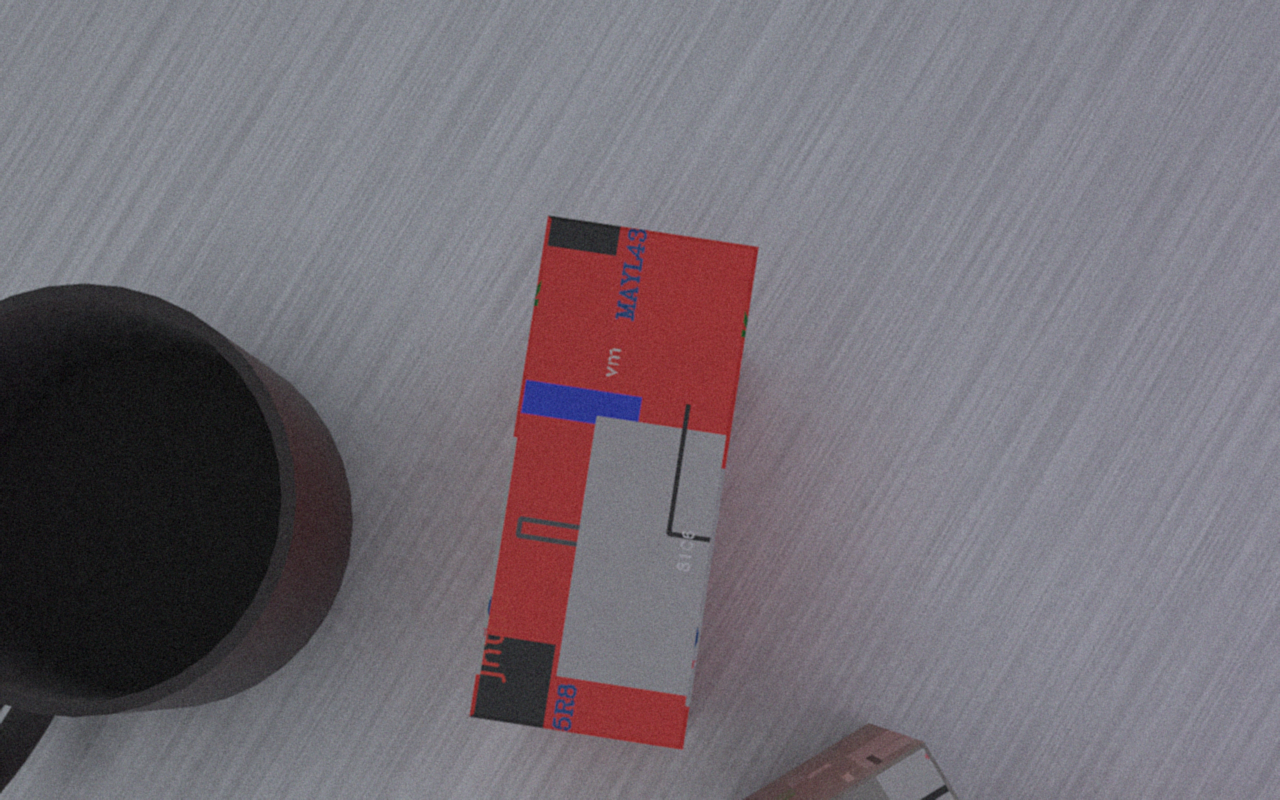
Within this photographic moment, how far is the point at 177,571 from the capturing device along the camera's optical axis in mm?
710

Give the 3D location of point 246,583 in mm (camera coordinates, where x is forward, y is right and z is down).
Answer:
(709, -94, 44)

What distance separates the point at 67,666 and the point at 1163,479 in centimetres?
26.5

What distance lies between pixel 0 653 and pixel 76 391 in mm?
81

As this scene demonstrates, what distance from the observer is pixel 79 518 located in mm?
711

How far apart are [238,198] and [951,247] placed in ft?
0.567

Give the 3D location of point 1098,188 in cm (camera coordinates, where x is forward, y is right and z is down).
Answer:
(71.9, 11.1, -5.1)

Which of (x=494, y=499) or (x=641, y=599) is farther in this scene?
(x=494, y=499)

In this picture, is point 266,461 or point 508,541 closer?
point 508,541

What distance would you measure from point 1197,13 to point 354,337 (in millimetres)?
219

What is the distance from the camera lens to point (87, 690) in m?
0.676

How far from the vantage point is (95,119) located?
724 millimetres

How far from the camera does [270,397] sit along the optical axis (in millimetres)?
612

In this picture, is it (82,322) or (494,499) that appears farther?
(494,499)

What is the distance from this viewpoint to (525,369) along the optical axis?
537 millimetres

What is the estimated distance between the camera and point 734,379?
53.6 cm

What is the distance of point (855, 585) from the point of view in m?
0.711

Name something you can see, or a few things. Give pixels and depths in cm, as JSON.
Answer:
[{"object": "box", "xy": [614, 482], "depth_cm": 53.5}]
